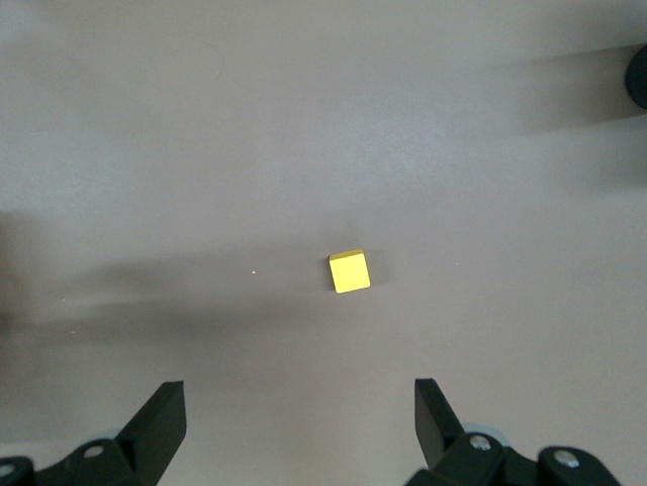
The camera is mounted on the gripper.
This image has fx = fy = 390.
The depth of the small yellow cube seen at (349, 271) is 0.552m.
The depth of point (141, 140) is 0.584m.
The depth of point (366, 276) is 0.550m.
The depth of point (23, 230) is 0.610m.
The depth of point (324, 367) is 0.623m.
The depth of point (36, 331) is 0.633m.
